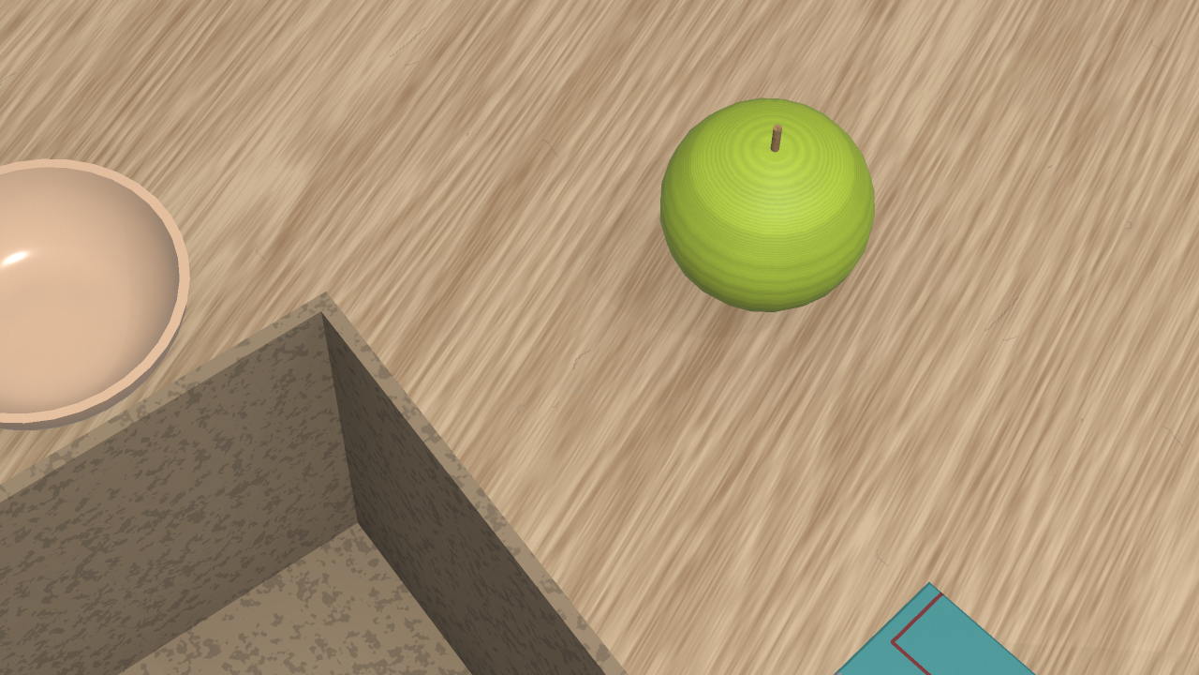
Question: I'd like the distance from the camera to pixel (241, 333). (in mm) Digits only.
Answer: 690

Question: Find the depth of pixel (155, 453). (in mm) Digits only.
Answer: 555

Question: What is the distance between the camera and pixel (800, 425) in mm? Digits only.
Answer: 677

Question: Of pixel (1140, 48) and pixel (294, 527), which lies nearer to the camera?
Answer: pixel (294, 527)

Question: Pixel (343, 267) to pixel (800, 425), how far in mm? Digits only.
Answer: 148

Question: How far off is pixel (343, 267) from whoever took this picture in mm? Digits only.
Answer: 702

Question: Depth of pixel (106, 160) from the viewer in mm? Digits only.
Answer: 721

